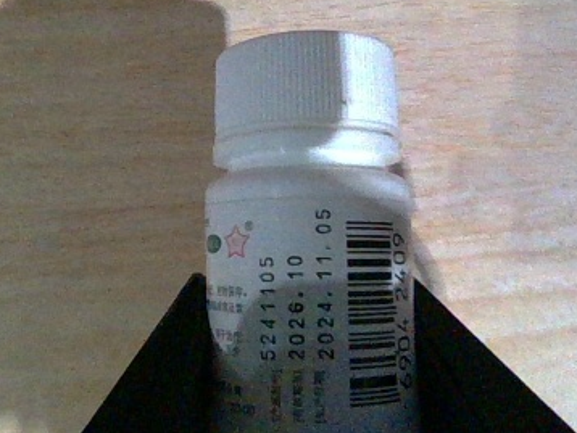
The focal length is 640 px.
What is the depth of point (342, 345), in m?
0.079
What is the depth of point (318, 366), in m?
0.079
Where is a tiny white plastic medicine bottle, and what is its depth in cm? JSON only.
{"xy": [308, 210], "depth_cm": 8.2}
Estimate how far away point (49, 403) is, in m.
0.201
